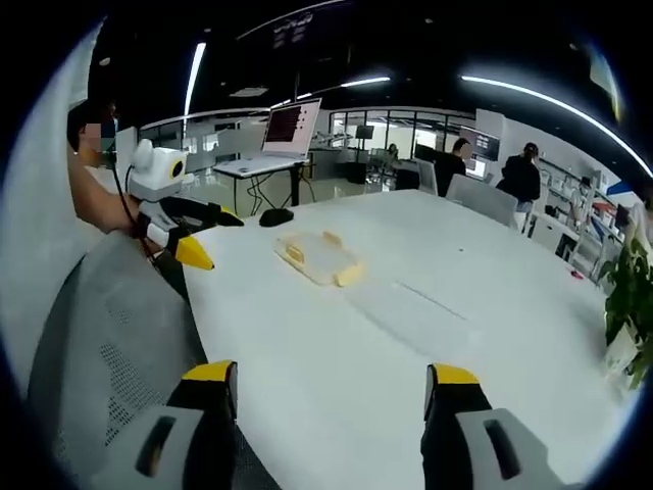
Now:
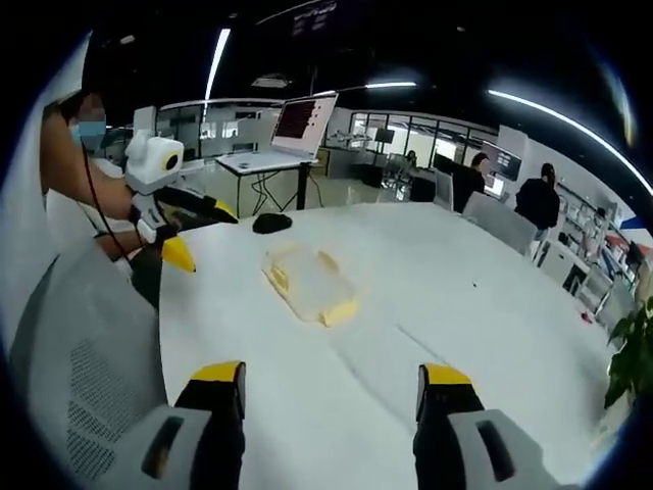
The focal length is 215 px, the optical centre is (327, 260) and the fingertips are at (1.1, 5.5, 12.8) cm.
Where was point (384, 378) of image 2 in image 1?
[395, 320]
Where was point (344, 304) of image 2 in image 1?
[351, 268]
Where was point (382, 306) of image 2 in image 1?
[384, 269]
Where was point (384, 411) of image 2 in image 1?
[400, 345]
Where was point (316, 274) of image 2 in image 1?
[324, 250]
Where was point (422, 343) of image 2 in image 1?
[424, 294]
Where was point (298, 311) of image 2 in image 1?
[314, 278]
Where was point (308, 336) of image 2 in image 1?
[325, 296]
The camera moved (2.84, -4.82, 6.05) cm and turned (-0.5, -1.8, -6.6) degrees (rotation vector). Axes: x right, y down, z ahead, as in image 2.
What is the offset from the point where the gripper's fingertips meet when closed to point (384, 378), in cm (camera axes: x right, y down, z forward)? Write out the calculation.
In image 1: (395, 320)
Lens distortion: too large to triangulate
Depth: about 22.6 cm
Right of the camera: about 6.8 cm
Down from the camera: about 14.2 cm
Offset = (right, down, depth) - fingertips = (6.8, 14.2, 22.6) - (1.1, 5.5, 12.8) = (5.7, 8.7, 9.8) cm
If I closed now, would that point be between the fingertips? no
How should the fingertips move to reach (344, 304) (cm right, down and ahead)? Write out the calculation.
In image 1: (351, 268)
Lens distortion: small
Corrected for the turn = (351, 268) rotated by (0.5, 1.8, 6.6) degrees = (357, 269)
Shift in y = 269 - 304 = -35 px
Pixels from centre = 269 - 260 = 9 px
Depth = (focal length * move down - pixels from centre * move ahead) / shift = (215 * (-4.82) - 9 * 6.05) / (-35) = (-1036.3 - 54.45) / (-35) = -1090.75 / (-35) = 31.2 cm
Right of the camera = (x - centre x) * depth / focal length = (344 - 327) * 31.2 / 215 = 2.5 cm
Down from the camera = (y - centre y) * depth / focal length = (304 - 260) * 31.2 / 215 = 6.4 cm
Offset = (right, down, depth) - fingertips = (2.5, 6.4, 31.2) - (1.1, 5.5, 12.8) = (1.4, 0.9, 18.4) cm
If I closed now, would that point be between the fingertips? no
